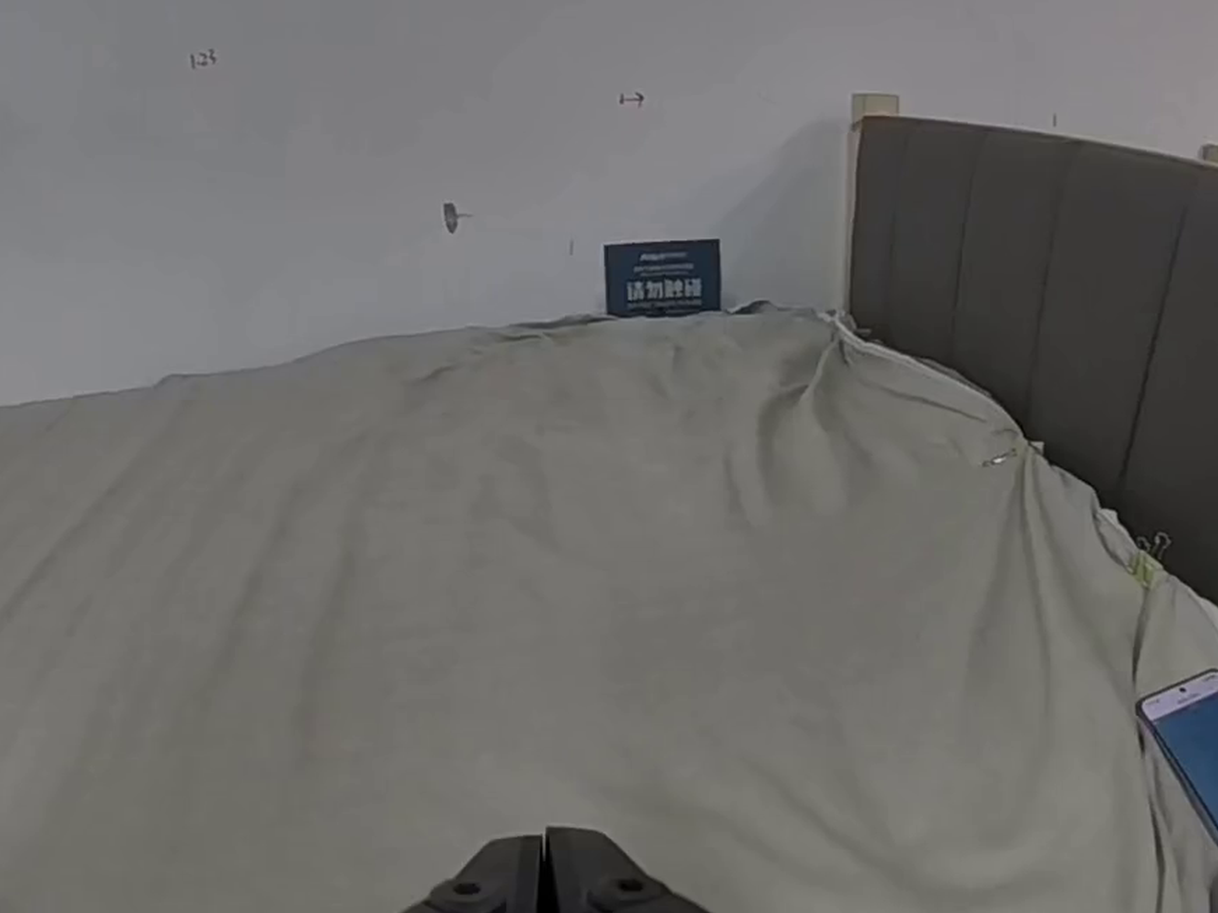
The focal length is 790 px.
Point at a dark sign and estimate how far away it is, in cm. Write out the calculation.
Location: (663, 271)
Edge pixels: (606, 279), (719, 275)
Size in the image = √((719 − 606)² + (279 − 275)²) = 113 px
True size ≈ 17.5 cm
Depth = focal length × true size ÷ size in the image = 790 × 17.5 ÷ 113 = 122.3 cm
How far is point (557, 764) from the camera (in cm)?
41.5
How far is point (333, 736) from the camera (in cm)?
43.8
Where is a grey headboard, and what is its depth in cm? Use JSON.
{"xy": [1204, 339], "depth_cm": 43.3}
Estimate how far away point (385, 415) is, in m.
0.852
